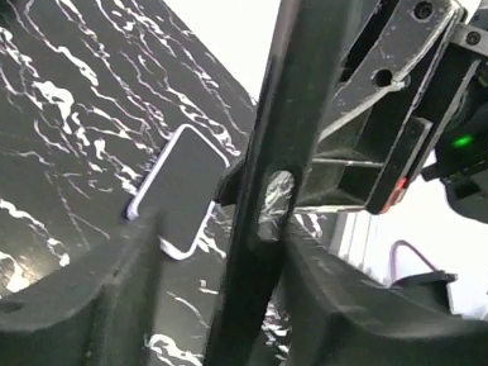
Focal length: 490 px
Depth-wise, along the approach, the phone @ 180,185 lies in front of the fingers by 22.7 centimetres.
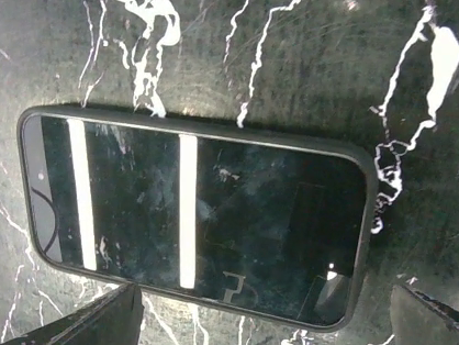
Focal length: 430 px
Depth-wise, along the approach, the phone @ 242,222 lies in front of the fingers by 3.1 centimetres.
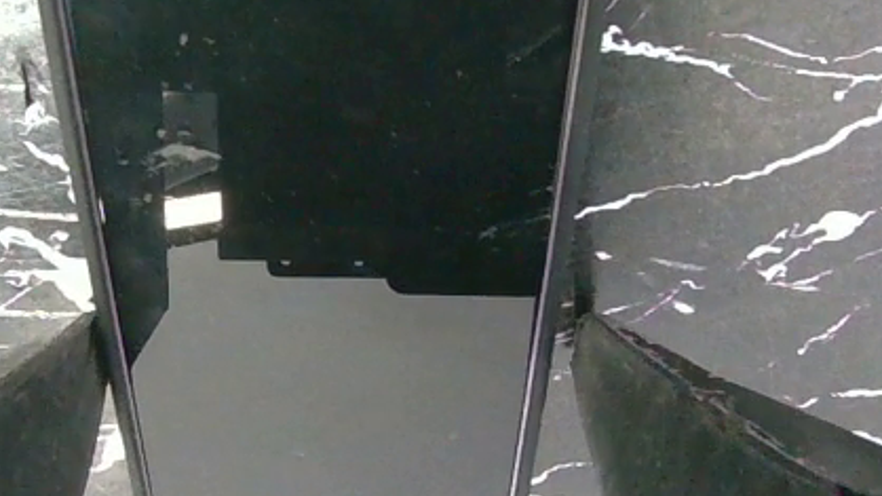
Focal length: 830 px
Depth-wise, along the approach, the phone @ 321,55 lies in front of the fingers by 0.8 centimetres.
